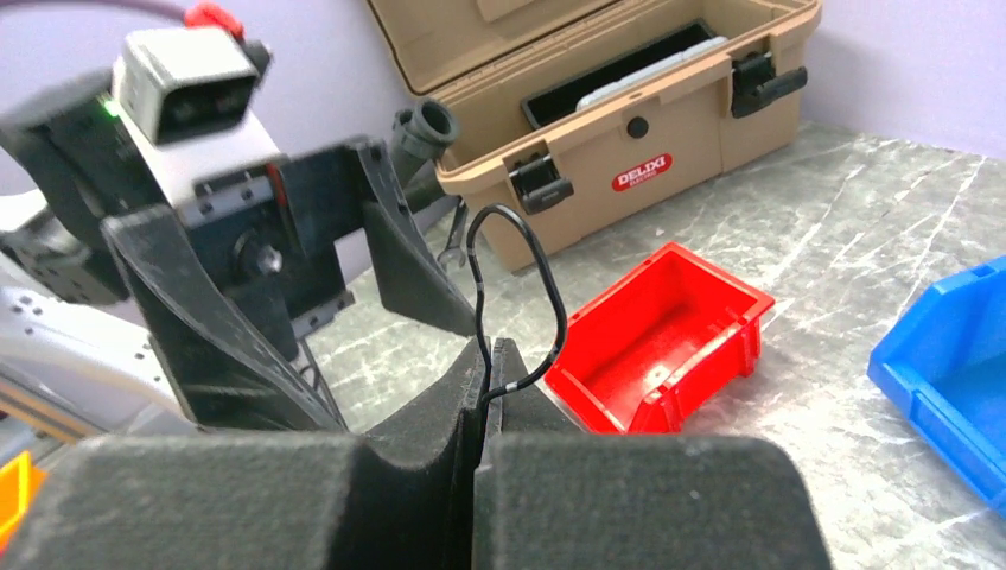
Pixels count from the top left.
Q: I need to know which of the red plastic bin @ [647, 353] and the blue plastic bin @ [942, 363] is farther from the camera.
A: The red plastic bin.
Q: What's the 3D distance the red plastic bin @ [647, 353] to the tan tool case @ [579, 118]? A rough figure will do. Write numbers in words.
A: Twenty-five centimetres.
